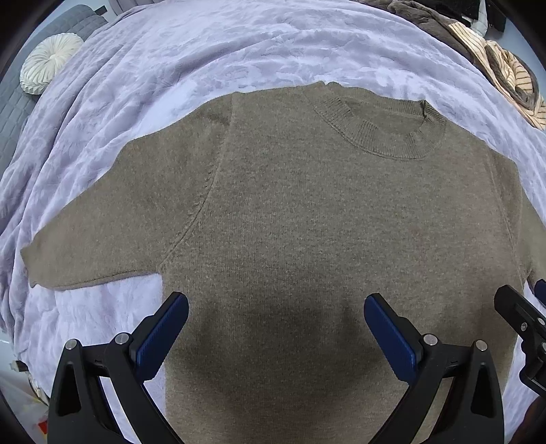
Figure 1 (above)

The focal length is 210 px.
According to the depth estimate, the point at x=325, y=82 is 20.3 centimetres from the camera.
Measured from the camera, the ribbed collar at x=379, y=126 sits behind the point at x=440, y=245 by 3.4 centimetres.
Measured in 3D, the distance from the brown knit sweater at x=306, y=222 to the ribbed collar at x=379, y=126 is 13.4 centimetres.
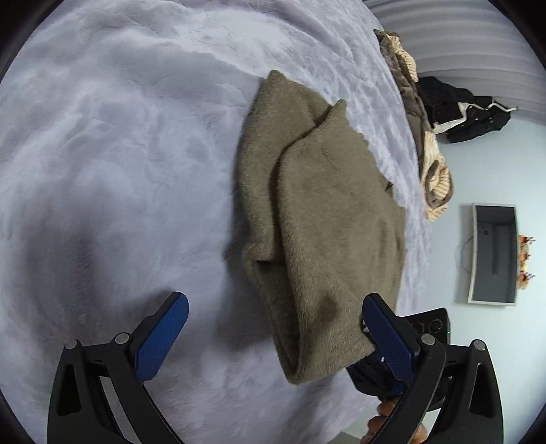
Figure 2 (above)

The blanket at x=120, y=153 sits 9.5 centimetres from the camera.
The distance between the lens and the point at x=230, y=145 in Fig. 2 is 15.0 centimetres.
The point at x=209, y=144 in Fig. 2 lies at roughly 13.9 centimetres from the camera.
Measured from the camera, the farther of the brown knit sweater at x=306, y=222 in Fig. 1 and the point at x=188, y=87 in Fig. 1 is the point at x=188, y=87 in Fig. 1.
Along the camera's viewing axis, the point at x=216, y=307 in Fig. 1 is 15.3 centimetres out.
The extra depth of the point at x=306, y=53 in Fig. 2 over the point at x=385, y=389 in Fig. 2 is 7.9 centimetres.
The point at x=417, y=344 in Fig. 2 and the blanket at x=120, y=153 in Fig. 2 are 17.9 centimetres apart.
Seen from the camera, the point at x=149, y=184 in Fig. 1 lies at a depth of 18.5 centimetres.
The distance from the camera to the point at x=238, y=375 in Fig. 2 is 15.2 centimetres.
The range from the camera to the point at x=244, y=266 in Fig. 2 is 14.7 centimetres.
